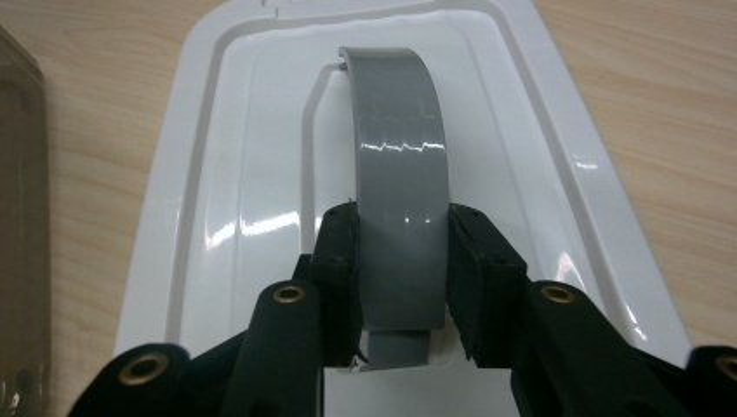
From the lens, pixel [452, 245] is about 91 mm away.
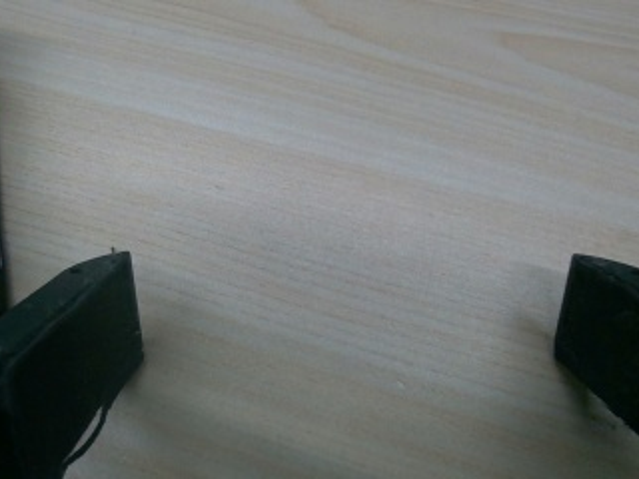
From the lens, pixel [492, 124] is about 127 mm away.
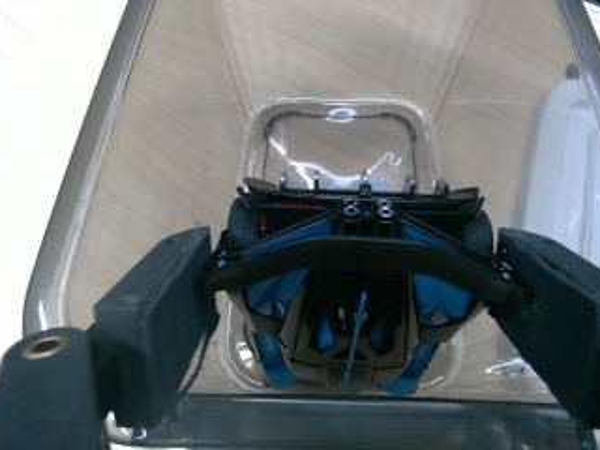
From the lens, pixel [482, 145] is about 274 mm away.
